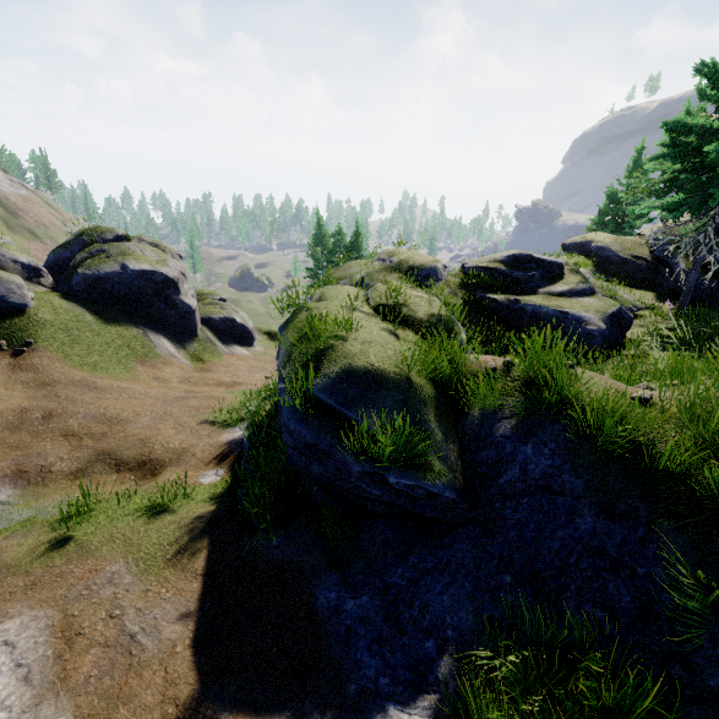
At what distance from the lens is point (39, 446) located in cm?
1020

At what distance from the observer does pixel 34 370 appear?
13.1m

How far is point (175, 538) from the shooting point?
21.6 feet

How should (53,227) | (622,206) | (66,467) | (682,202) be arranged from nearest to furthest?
(66,467)
(682,202)
(622,206)
(53,227)

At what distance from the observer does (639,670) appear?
3928mm

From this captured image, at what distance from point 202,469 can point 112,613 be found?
429 centimetres

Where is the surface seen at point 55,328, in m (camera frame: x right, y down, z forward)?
(-11.60, -1.15, 14.82)

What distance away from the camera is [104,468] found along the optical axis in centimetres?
961

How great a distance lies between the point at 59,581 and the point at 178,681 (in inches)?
107

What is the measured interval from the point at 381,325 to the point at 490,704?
6585 mm

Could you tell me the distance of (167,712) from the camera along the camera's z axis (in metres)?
4.12

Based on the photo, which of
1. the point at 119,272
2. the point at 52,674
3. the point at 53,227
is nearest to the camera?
the point at 52,674

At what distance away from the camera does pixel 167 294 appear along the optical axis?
2019 cm

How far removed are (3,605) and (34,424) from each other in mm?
7146

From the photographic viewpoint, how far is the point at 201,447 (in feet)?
33.4

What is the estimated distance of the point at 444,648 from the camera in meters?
4.85

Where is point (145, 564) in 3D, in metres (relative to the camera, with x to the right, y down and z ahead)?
(-3.39, 3.24, 6.05)

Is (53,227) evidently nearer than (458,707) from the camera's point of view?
No

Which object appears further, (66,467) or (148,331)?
(148,331)

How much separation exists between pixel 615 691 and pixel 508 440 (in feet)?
9.30

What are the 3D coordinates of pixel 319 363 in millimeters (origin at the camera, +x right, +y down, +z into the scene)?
(-660, 70, 6416)

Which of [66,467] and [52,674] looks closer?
[52,674]

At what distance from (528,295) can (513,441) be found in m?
9.59
